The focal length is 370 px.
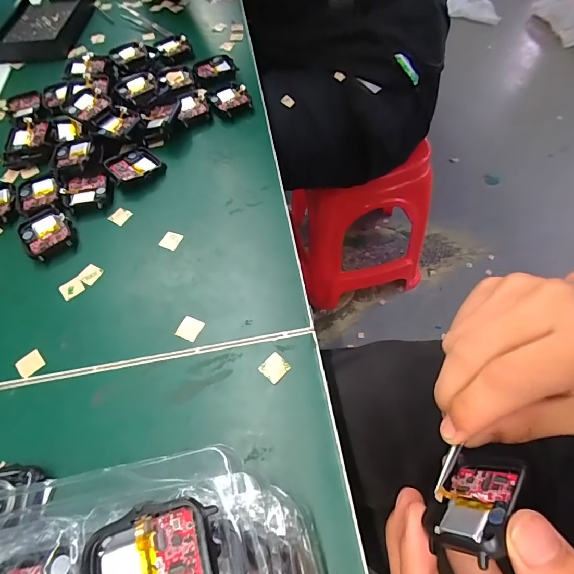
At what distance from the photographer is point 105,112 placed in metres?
0.346

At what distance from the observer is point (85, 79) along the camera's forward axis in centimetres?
37.3

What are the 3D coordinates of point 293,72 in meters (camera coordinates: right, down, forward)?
(0.010, -0.321, 0.553)

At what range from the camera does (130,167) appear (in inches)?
12.90

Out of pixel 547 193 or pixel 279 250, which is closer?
pixel 279 250

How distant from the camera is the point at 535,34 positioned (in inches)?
77.94

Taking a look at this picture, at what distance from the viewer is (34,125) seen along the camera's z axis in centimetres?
35.3

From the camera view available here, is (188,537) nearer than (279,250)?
Yes

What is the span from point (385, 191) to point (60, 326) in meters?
0.709

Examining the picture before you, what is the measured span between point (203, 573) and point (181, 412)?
0.106 meters

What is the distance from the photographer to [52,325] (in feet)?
0.859

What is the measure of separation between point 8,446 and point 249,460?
0.477 ft

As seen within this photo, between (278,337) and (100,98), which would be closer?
(278,337)

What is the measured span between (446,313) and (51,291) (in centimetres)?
99.5

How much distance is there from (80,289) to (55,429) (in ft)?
0.327

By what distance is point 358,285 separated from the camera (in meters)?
1.001

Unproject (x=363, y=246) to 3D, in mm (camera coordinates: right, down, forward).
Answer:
(254, -134, 1230)

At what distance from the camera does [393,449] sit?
28.8 cm

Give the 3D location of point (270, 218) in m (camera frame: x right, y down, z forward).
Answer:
(-0.014, -0.056, 0.300)

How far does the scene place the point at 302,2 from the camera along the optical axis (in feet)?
1.709

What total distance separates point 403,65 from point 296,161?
214mm

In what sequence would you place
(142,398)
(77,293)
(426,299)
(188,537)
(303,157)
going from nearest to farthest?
(188,537)
(142,398)
(77,293)
(303,157)
(426,299)

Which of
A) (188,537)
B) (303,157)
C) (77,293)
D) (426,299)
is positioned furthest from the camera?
(426,299)
